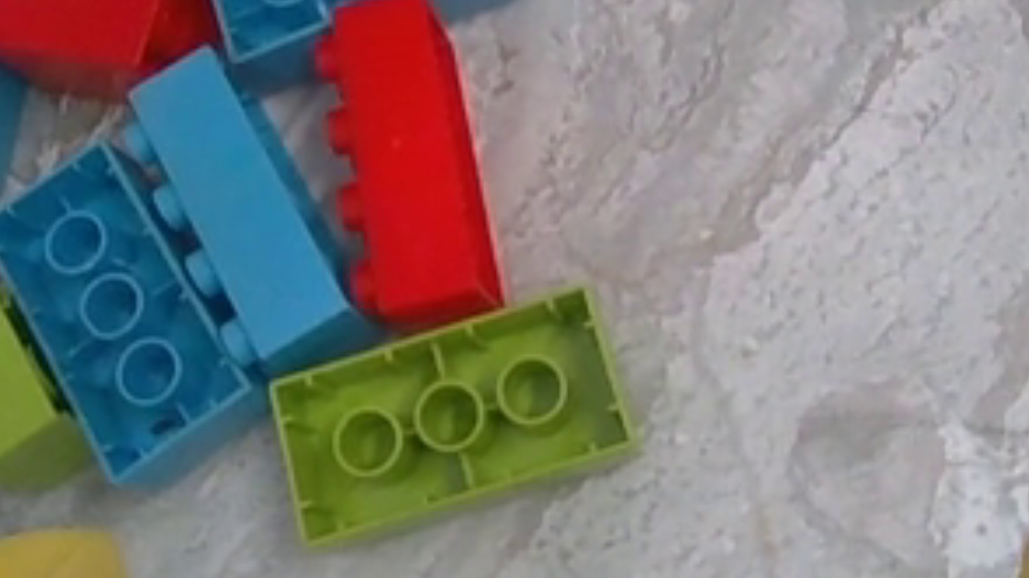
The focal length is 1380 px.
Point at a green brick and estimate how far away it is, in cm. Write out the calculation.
Location: (498, 404)
Opposite edges: (289, 466), (614, 369)
Size in the image = sqrt((614 - 289)^2 + (466 - 369)^2) = 339 px
Physical size: about 6.3 cm
Depth = focal length * physical size / size in the image = 1380 * 6.3 / 339 = 25.6 cm
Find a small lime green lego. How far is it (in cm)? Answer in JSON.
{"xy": [15, 439], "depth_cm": 25.4}
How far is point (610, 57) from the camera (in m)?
0.30
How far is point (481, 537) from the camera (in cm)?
26.6
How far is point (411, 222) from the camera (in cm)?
25.8
